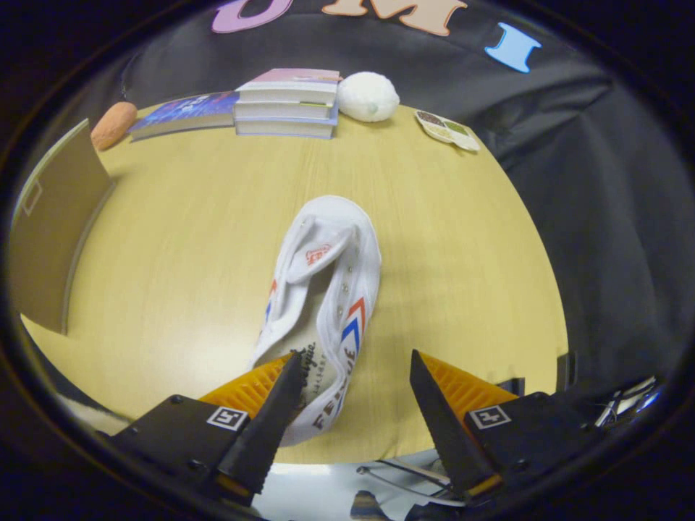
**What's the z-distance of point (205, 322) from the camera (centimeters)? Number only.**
19.2

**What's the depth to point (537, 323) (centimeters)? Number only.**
28.5

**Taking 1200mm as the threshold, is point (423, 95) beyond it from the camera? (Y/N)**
N

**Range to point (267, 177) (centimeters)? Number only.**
28.6

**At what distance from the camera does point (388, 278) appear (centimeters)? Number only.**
26.2

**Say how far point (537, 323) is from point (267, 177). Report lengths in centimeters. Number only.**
48.2

